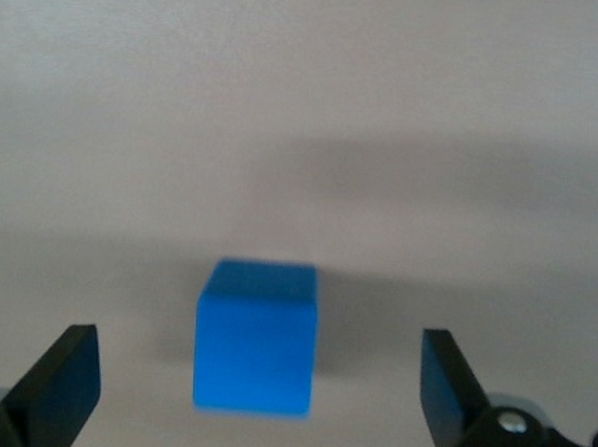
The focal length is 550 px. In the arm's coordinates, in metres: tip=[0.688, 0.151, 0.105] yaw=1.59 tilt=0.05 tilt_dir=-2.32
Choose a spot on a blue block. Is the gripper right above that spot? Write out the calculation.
Blue block: pixel (256, 338)
Where the gripper would land: (284, 249)
Offset right in the picture ~ -0.008 m
Offset up in the picture ~ -0.024 m
Picture right, in the arm's axes = (cos(yaw), sin(yaw)) = (cos(1.59), sin(1.59)) = (-0.019, 1.000)
Picture up, in the arm's axes = (-sin(yaw), cos(yaw)) = (-1.000, -0.019)
Move = offset right * picture right + offset up * picture up = -0.008 * (-0.019, 1.000) + (-0.024) * (-1.000, -0.019) = (0.024, -0.008) m
Target = tip + move = (0.688, 0.151) + (0.024, -0.008) = (0.712, 0.143) m
Length of the move = sqrt(0.024**2 + (-0.008)**2) = 0.025 m
Lined up (within 0.02 m)? 0.025 >= 0.02, so no
